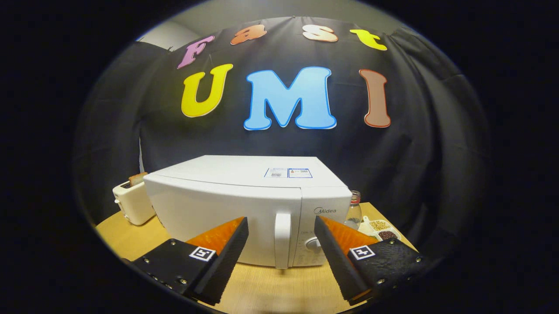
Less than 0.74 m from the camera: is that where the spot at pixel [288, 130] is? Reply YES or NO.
YES
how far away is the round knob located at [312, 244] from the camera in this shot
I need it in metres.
around 0.186 m
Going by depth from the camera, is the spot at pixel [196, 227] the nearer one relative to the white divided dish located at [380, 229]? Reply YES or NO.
YES
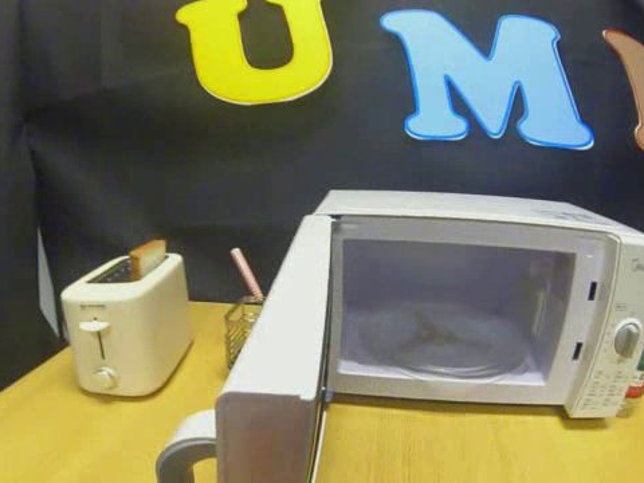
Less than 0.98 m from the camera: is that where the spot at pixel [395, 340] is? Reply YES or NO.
YES
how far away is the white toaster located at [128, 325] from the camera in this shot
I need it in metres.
around 0.479 m
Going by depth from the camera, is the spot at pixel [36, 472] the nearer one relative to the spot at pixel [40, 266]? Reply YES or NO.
YES
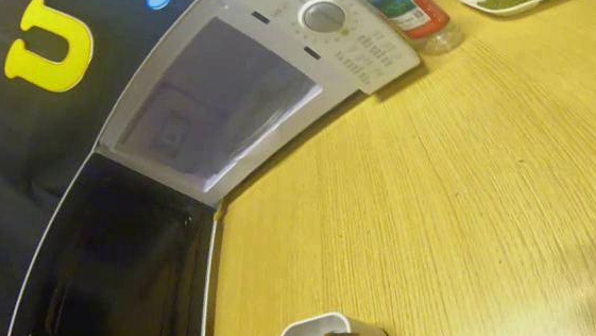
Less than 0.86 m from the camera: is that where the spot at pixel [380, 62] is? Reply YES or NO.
YES
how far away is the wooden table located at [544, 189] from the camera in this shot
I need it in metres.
around 0.186 m
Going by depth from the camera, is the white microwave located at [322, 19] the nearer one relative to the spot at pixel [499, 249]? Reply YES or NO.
NO
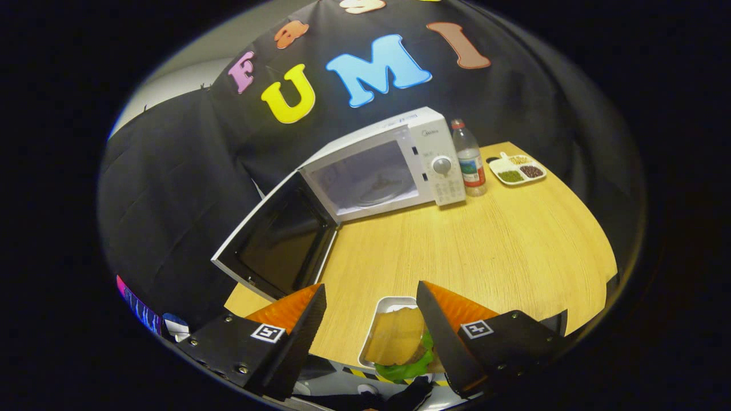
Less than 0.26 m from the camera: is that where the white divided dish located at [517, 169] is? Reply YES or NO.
NO
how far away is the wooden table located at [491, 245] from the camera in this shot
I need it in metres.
around 0.292 m
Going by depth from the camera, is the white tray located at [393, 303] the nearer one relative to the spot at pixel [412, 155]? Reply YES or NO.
YES
